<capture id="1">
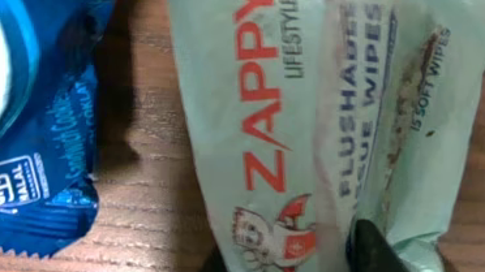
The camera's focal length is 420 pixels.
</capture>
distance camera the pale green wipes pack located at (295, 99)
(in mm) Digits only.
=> 75
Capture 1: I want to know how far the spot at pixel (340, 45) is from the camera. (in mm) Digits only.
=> 75
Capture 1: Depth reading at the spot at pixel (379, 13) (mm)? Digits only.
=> 77
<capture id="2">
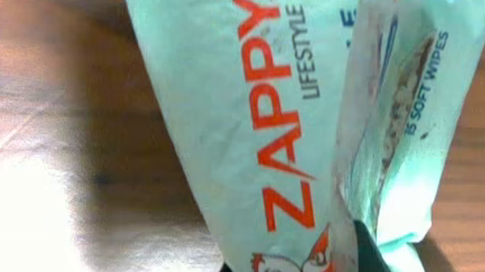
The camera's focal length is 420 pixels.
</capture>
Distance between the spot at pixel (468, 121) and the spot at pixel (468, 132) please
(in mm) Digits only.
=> 3
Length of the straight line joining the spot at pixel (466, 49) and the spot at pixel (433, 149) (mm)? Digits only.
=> 25
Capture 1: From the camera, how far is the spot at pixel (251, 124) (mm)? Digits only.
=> 75
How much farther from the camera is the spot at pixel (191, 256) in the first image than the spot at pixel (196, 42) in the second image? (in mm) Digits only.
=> 33
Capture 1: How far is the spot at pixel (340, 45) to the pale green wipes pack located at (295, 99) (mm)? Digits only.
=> 13
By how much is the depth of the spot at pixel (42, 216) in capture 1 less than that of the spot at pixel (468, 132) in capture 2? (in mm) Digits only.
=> 22
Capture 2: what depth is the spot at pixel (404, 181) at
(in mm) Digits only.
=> 98
